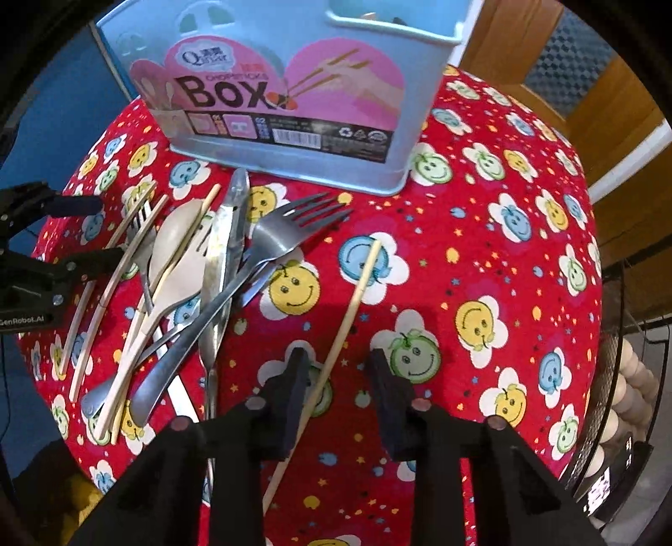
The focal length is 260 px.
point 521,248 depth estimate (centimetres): 14.5
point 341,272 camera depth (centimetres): 13.7
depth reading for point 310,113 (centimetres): 9.8
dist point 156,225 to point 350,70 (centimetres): 15.3
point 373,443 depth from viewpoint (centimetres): 11.4
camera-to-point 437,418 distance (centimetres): 7.0
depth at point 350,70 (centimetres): 7.1
